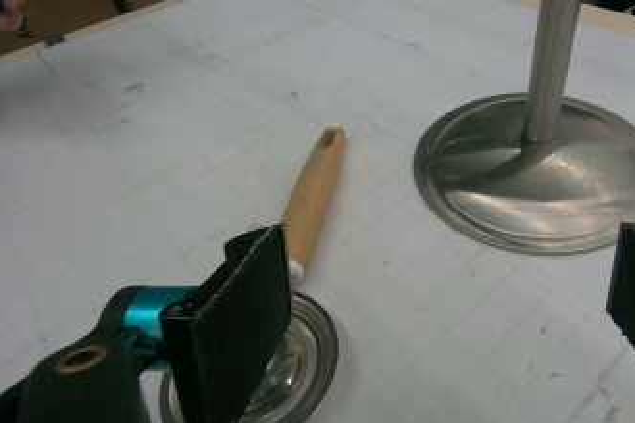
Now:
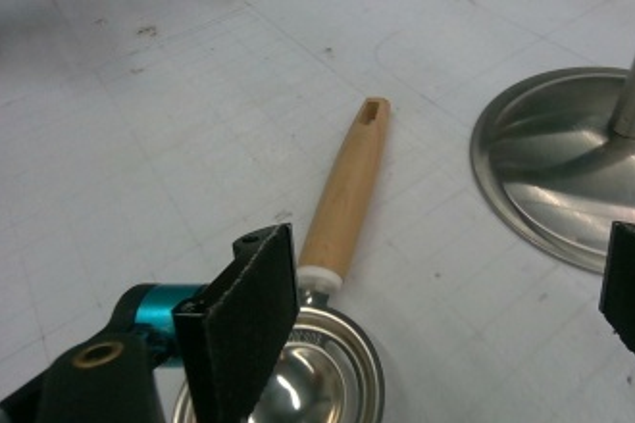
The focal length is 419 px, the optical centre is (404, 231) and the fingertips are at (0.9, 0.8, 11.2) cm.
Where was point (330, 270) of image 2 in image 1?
[295, 261]
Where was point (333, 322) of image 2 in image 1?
[298, 303]
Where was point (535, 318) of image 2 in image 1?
[467, 289]
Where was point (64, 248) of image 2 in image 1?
[62, 268]
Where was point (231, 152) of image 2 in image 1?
[210, 180]
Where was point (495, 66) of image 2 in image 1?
[435, 98]
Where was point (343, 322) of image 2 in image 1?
[308, 303]
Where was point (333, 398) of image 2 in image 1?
[296, 364]
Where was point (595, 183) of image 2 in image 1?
[516, 183]
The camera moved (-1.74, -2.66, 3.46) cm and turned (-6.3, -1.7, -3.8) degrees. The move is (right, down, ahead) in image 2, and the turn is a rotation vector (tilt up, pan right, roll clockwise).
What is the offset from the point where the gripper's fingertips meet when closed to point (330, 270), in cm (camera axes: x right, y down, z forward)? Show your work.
In image 1: (295, 261)
Lens distortion: small
Without the rotation = (295, 261) rotated by (6.3, 1.7, 3.8) degrees = (308, 208)
Disparity in y = 208 - 270 = -62 px
Pixels from centre = 208 - 231 = -23 px
Depth = (focal length * move down - pixels from centre * move ahead) / disparity = (419 * (-2.66) - (-23) * 3.46) / (-62) = (-1114.54 - (-79.58)) / (-62) = -1034.96 / (-62) = 16.7 cm
Right of the camera = (x - centre x) * depth / focal length = (330 - 404) * 16.7 / 419 = -2.9 cm
Down from the camera = (y - centre y) * depth / focal length = (270 - 231) * 16.7 / 419 = 1.6 cm
From the fingertips = (right, down, depth) - fingertips = (-2.9, 1.6, 16.7) - (0.9, 0.8, 11.2) = (-3.8, 0.8, 5.5) cm
Between the fingers? no
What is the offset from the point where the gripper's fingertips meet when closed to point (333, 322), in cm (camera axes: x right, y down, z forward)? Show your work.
In image 1: (298, 303)
Lens distortion: small
Without the rotation = (298, 303) rotated by (6.3, 1.7, 3.8) degrees = (309, 249)
Disparity in y = 249 - 322 = -73 px
Pixels from centre = 249 - 231 = 18 px
Depth = (focal length * move down - pixels from centre * move ahead) / disparity = (419 * (-2.66) - 18 * 3.46) / (-73) = (-1114.54 - 62.28) / (-73) = -1176.82 / (-73) = 16.1 cm
Right of the camera = (x - centre x) * depth / focal length = (333 - 404) * 16.1 / 419 = -2.7 cm
Down from the camera = (y - centre y) * depth / focal length = (322 - 231) * 16.1 / 419 = 3.5 cm
From the fingertips = (right, down, depth) - fingertips = (-2.7, 3.5, 16.1) - (0.9, 0.8, 11.2) = (-3.6, 2.7, 4.9) cm
Between the fingers? no
